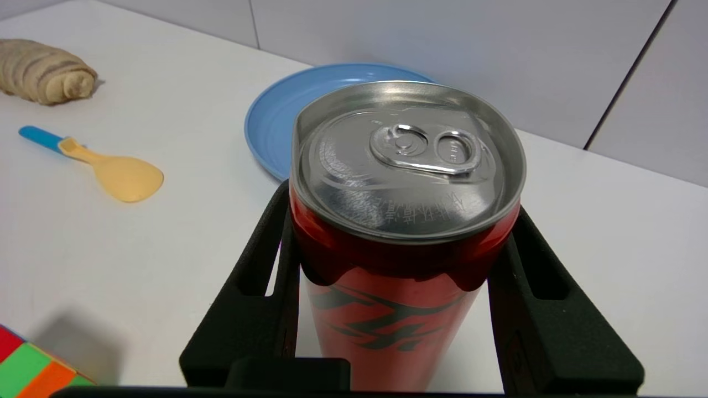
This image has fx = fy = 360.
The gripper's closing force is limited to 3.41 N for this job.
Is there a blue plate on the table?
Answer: Yes, there is
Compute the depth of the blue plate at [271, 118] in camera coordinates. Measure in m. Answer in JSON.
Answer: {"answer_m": 0.362}
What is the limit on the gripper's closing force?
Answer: 3.41 N
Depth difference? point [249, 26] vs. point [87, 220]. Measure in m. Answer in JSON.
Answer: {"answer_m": 0.172}
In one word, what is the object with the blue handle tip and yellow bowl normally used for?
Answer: Eating
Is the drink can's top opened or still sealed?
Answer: Still sealed
